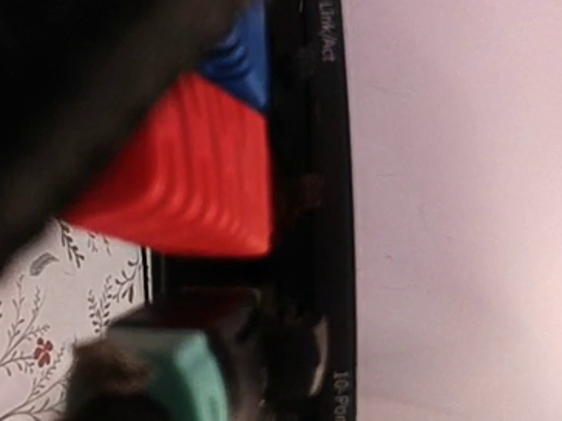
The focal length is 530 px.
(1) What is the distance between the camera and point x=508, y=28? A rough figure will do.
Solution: 25 in
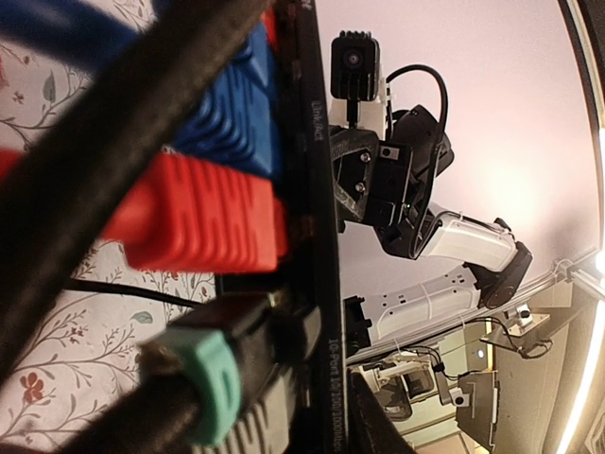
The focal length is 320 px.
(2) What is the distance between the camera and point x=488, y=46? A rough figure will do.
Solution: 22 in
